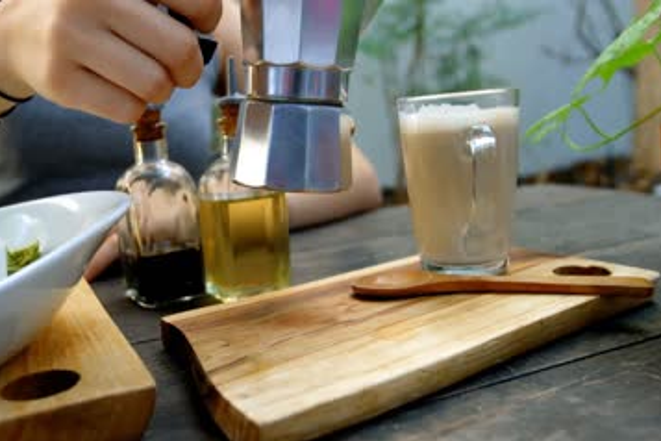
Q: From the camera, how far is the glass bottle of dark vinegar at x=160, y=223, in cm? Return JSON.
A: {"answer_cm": 74.9}
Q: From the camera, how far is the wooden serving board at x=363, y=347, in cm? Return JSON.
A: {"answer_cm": 57.5}
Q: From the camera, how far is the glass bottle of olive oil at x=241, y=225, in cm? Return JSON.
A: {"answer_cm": 73.4}
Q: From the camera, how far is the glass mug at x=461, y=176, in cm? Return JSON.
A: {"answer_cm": 68.1}
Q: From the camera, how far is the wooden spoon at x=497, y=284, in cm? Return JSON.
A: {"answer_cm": 65.1}
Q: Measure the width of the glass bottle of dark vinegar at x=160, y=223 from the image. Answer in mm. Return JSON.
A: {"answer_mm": 55}
